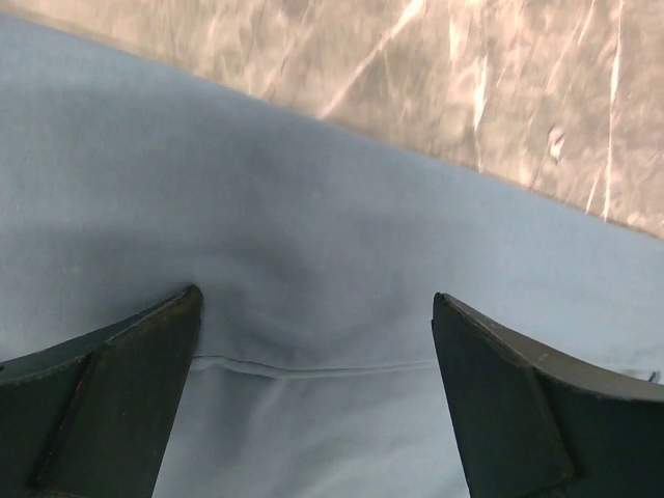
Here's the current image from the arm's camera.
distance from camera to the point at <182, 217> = 5.8 inches
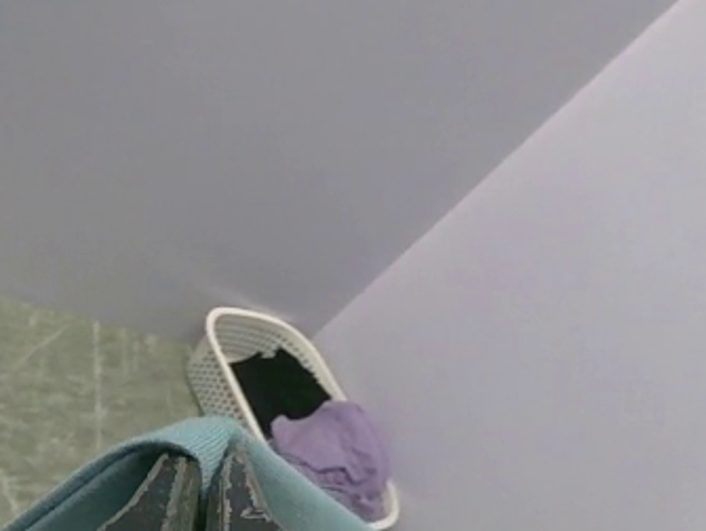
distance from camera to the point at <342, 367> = 49.3 inches
